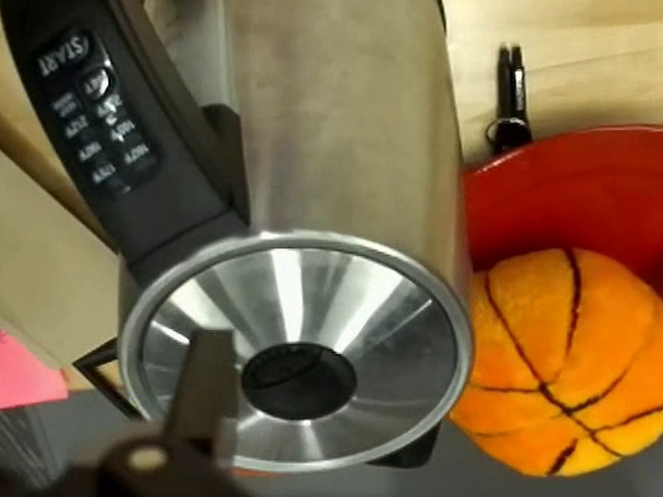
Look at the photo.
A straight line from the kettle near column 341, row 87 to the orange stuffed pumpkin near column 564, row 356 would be 24.6 centimetres long.
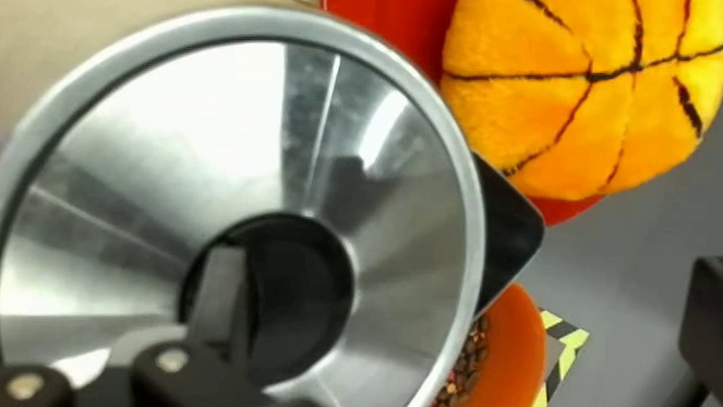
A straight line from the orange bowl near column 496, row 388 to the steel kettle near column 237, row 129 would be 34.9 centimetres long.
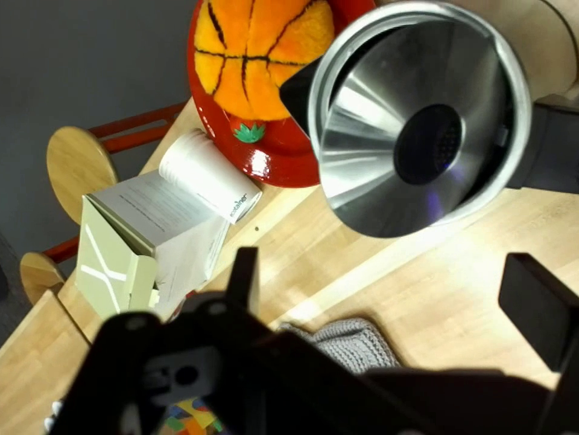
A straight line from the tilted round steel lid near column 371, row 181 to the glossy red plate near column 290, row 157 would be 33.4 centimetres long.
